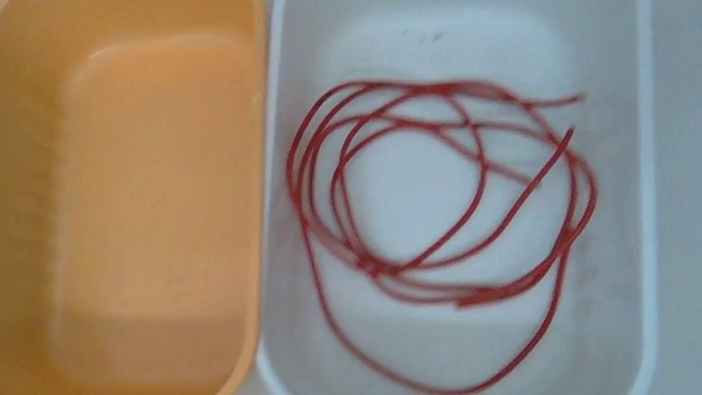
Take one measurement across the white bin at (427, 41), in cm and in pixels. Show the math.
Actual size ≈ 16.0 cm
Opposite edges: (266, 209), (655, 209)
Size in pixels = 655 - 266 = 389 px
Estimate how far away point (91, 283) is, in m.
0.316
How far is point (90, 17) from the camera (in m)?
0.308
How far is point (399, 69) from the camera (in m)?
0.295
